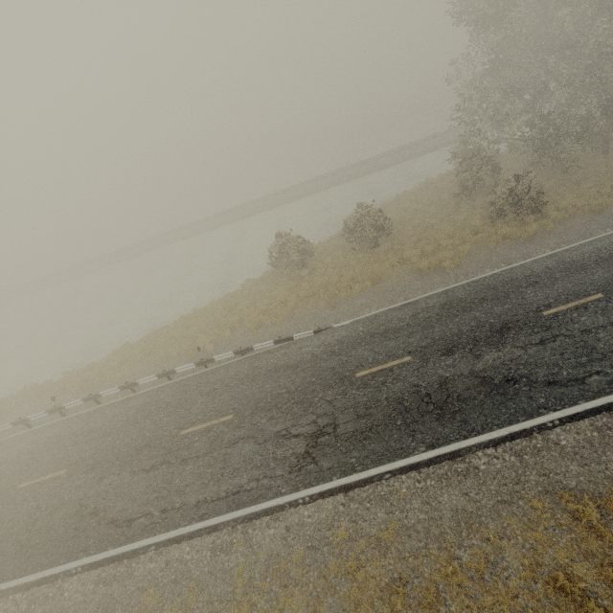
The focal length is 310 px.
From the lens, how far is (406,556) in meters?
7.33

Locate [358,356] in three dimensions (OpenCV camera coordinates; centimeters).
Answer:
(217, 209, 1275)

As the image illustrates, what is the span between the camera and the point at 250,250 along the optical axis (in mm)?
29812

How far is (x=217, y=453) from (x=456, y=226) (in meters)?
18.7

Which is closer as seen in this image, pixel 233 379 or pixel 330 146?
pixel 233 379

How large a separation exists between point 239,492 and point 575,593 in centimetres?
825

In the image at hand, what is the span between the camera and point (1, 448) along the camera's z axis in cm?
1539

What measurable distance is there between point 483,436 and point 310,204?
31820mm

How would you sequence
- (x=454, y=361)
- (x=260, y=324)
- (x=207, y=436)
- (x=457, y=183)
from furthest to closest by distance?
(x=457, y=183), (x=260, y=324), (x=207, y=436), (x=454, y=361)

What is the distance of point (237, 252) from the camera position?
30625 mm

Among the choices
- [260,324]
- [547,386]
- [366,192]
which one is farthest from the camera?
[366,192]

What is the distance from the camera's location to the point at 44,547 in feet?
33.6

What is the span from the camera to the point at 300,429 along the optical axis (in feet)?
35.4

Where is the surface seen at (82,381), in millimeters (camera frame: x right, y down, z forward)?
(-13408, 4508, 18375)

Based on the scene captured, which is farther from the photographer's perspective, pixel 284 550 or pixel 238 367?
pixel 238 367

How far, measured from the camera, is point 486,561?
22.5ft

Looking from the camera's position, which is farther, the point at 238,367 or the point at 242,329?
the point at 242,329

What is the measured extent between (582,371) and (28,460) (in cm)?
2221

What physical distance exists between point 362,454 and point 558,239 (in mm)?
14713
